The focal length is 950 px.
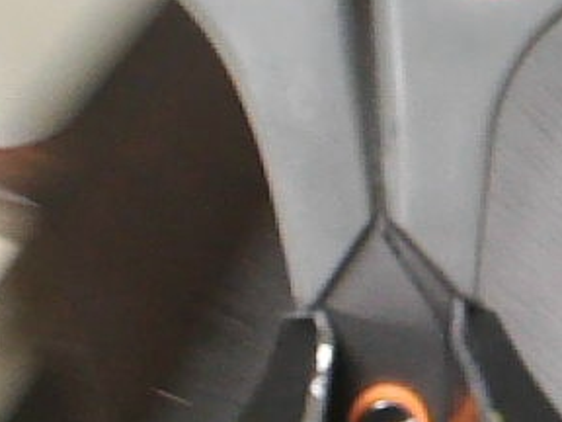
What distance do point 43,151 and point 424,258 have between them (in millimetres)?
129

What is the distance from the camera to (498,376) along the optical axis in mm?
99

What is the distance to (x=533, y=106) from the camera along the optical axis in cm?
50.5

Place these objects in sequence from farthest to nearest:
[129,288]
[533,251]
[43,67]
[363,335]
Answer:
[533,251] → [129,288] → [43,67] → [363,335]

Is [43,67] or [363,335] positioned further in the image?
[43,67]

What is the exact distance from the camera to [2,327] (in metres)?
0.25

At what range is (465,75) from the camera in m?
0.12

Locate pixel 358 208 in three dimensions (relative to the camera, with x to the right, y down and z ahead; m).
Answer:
(0.009, 0.000, 0.117)

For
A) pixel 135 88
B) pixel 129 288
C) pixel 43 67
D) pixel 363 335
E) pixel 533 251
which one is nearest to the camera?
pixel 363 335

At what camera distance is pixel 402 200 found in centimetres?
11.7

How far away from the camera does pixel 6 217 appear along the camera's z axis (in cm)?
23.2

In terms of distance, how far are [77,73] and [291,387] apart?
0.451 feet

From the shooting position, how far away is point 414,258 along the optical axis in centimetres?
11.7

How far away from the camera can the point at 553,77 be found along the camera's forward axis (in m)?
0.52

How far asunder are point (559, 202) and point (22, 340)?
29.5 cm

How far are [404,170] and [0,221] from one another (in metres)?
0.14

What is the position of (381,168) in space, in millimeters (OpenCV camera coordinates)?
(13, -5, 119)

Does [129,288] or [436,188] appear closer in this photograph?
[436,188]

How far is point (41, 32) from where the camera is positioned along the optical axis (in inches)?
7.98

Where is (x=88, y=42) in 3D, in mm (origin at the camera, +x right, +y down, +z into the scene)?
(-43, -38, 217)

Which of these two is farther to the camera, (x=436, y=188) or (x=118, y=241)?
(x=118, y=241)

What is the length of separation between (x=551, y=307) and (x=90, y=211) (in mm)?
263
